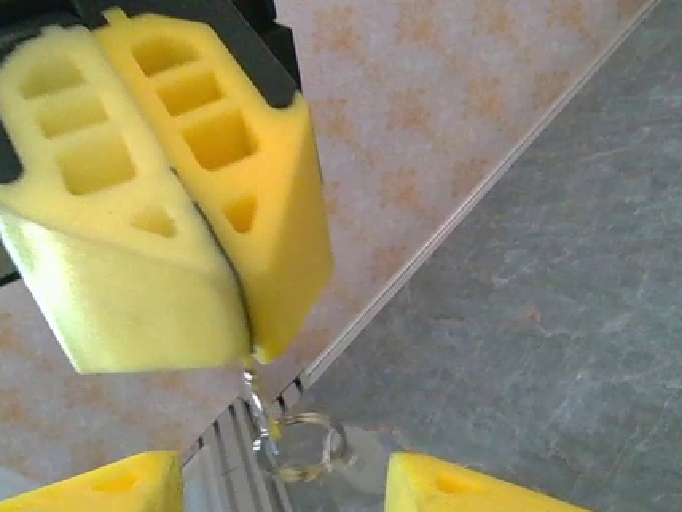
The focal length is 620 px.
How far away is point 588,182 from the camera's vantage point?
1.889 ft

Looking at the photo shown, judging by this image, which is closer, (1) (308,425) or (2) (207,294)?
(2) (207,294)

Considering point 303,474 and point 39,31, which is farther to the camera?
point 303,474

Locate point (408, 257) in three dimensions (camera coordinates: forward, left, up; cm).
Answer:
(78.6, -8.3, -0.2)

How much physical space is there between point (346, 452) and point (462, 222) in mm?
267

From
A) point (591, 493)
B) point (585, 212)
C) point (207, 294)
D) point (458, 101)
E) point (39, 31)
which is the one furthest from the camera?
point (458, 101)

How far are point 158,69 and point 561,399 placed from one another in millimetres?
417

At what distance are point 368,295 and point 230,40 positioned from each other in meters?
0.688

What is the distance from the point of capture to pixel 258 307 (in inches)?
3.18

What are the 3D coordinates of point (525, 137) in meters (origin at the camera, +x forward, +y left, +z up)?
(0.721, -0.206, 0.133)

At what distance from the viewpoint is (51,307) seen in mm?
87

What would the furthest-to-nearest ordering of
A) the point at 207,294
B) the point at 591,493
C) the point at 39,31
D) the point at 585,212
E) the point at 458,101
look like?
the point at 458,101, the point at 585,212, the point at 591,493, the point at 39,31, the point at 207,294

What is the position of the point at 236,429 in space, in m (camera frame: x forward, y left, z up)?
(0.732, 0.124, -0.206)

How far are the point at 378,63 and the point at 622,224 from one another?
318 millimetres

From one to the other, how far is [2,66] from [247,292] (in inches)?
2.37

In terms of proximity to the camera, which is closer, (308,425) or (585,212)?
(585,212)

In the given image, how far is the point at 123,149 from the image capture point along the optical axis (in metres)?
0.090

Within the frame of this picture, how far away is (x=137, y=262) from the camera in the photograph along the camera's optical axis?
0.078 m

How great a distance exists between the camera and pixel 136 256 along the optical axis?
7.8cm

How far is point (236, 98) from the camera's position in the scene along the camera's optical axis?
3.89 inches

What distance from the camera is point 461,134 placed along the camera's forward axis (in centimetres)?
75.4

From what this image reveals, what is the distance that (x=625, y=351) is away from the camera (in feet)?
1.454

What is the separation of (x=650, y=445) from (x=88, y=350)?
0.388 m
